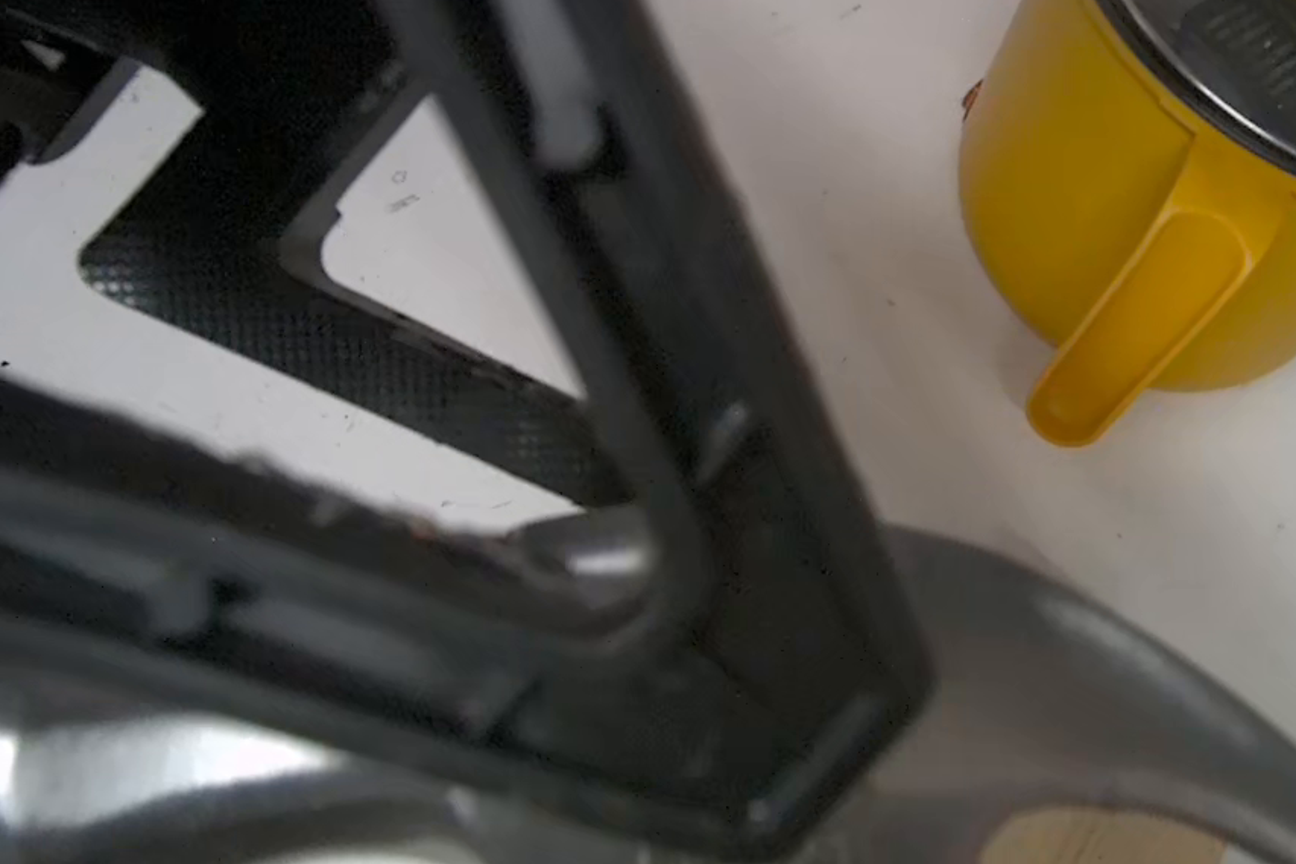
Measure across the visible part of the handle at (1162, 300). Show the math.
Actual span ≈ 8.7 cm
Edges: (1069, 446), (1226, 200)
Span in the image = √((1226 − 1069)² + (446 − 200)²) = 292 px
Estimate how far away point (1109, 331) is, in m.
0.30
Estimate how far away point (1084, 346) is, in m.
0.31
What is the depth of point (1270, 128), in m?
0.28
